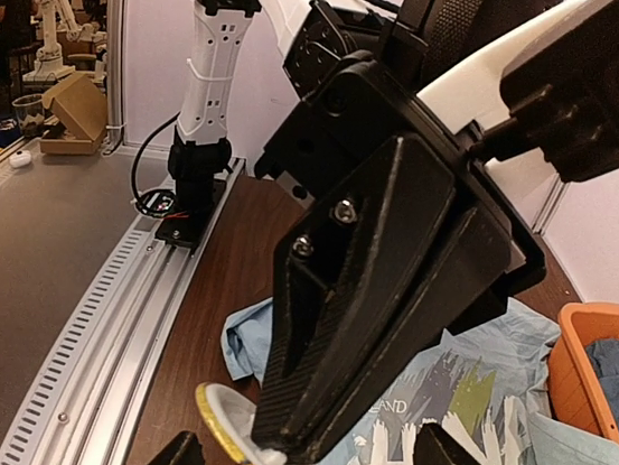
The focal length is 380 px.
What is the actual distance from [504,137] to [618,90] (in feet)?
0.13

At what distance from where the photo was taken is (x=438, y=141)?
100 mm

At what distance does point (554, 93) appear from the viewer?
69mm

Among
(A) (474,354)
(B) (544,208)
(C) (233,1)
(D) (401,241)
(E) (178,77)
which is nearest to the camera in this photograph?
(D) (401,241)

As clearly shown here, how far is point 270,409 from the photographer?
0.07 m

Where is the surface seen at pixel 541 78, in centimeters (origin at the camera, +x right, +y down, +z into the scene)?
(5.2, -3.5, 7.0)

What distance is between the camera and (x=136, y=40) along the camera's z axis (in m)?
0.64

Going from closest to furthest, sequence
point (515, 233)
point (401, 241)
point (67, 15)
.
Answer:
point (401, 241), point (515, 233), point (67, 15)

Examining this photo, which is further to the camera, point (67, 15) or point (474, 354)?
point (67, 15)

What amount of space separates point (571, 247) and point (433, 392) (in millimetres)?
560

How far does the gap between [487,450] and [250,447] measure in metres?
0.40

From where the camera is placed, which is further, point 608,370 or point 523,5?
point 608,370

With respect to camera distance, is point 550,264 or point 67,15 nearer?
point 550,264

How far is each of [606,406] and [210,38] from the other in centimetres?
59.4

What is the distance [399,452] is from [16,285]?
51.3cm

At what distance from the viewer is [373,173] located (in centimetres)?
9.5

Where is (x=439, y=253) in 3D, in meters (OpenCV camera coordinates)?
(0.031, 0.005, 0.087)

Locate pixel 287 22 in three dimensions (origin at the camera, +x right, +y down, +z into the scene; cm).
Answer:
(-1.5, -14.2, 23.2)

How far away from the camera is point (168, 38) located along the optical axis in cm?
64.1

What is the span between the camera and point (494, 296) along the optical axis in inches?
4.79

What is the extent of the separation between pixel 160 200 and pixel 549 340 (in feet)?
2.14

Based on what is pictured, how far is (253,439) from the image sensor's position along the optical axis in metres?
0.07

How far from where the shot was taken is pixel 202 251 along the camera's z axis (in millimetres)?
537
